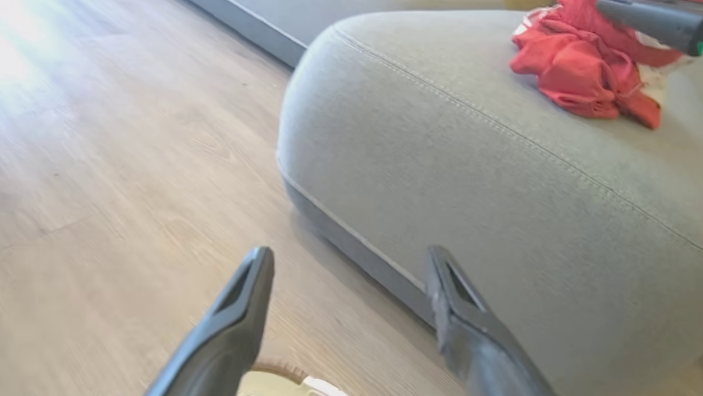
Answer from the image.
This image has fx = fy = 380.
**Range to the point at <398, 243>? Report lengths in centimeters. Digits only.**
48.8

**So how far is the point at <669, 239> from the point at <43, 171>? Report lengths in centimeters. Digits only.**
83.4

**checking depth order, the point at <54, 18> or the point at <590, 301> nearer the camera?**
point at <590, 301>

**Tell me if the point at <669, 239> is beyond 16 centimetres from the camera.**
Yes

